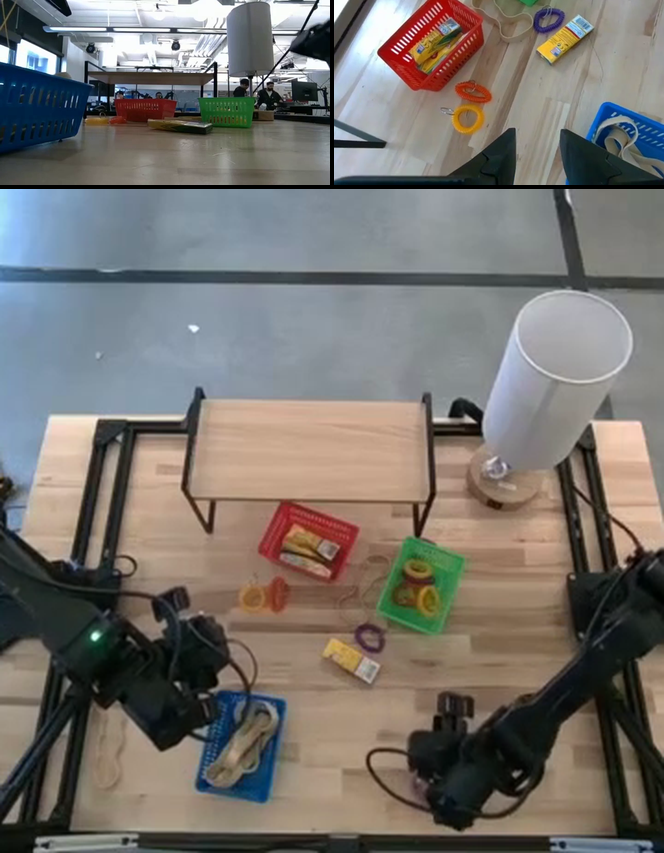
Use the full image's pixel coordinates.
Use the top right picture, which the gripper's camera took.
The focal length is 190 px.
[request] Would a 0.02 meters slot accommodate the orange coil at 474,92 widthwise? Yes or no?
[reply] no
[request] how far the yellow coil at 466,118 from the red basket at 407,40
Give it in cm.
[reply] Straight line: 17.8 centimeters.
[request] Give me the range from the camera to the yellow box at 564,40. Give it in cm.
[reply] I'd say 30.5 centimeters.
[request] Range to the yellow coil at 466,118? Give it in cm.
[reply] Maybe 31.3 centimeters.
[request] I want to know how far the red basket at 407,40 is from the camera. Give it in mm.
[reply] Roughly 331 millimeters from the viewpoint.
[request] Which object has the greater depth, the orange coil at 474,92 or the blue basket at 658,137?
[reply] The orange coil, I'd say.
